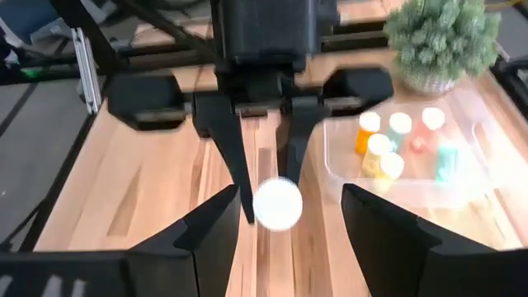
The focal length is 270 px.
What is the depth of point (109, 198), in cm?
39.4
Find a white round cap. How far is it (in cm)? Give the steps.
Pixel: (277, 199)
Edge pixels: (277, 177), (277, 230)
Apparent span = 230 − 177 = 53 px
True span ≈ 2.8 cm
Depth = focal length × true span ÷ apparent span = 270 × 2.8 ÷ 53 = 14.3 cm
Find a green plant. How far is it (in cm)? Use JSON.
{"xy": [442, 31], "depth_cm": 35.1}
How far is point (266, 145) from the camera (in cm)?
42.1
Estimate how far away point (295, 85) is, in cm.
17.8
